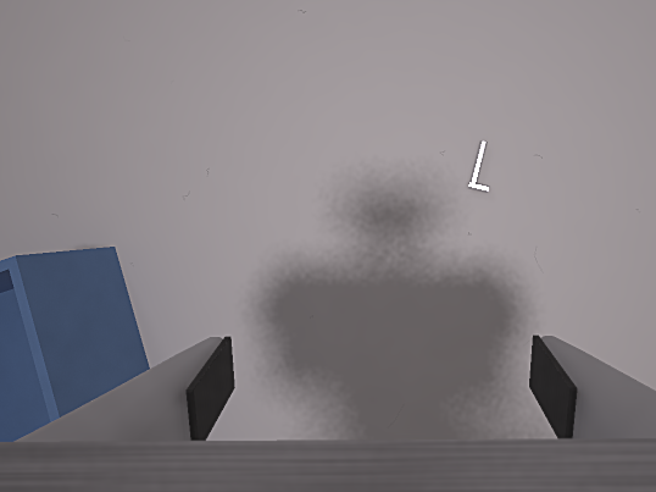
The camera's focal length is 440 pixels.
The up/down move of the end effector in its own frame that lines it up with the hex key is 34 mm up.
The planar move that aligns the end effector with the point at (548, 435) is 112 mm to the right and 142 mm down.
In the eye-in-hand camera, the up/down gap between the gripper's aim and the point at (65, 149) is 45 mm up.
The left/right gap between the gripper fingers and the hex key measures 65 mm to the right.
